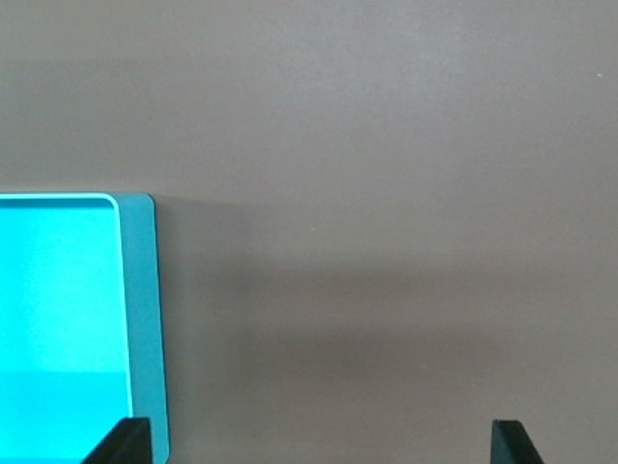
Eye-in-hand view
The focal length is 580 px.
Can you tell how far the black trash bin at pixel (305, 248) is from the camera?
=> no black trash bin visible
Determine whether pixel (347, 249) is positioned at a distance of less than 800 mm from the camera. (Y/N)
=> Y
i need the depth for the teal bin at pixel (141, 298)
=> 581 mm
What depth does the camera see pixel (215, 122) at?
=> 593 mm
